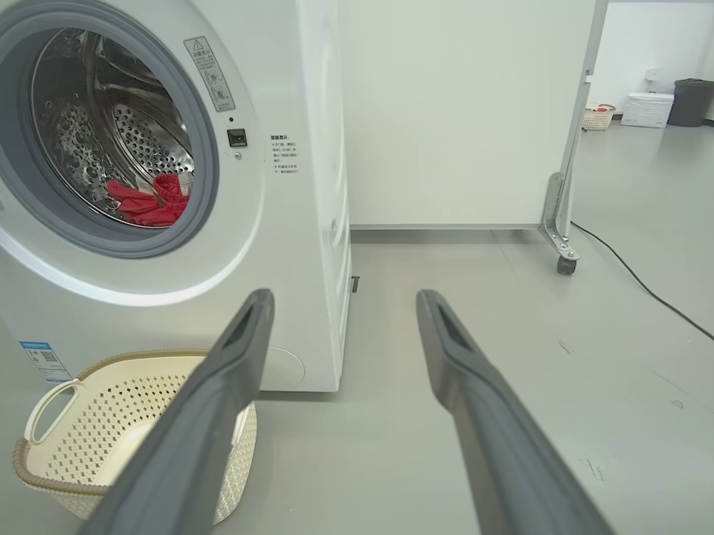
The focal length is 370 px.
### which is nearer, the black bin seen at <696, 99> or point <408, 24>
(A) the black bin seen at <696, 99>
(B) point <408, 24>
(B)

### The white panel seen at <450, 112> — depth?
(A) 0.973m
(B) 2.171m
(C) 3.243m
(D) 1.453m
(A)

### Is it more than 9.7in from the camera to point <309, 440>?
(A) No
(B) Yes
(B)

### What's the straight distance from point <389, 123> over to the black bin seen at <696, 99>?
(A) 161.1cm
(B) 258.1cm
(B)

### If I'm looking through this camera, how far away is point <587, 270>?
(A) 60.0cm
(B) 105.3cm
(B)

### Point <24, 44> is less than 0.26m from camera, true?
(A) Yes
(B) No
(B)

